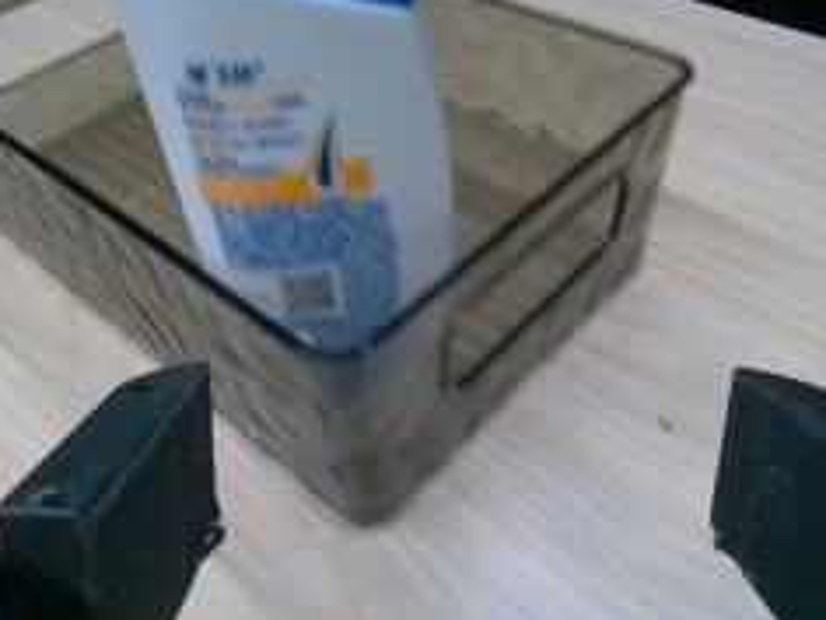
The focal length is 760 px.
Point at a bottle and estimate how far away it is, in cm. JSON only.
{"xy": [274, 29], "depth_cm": 13.5}
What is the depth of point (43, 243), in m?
0.272
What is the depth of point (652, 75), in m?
0.233
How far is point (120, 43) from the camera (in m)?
0.358
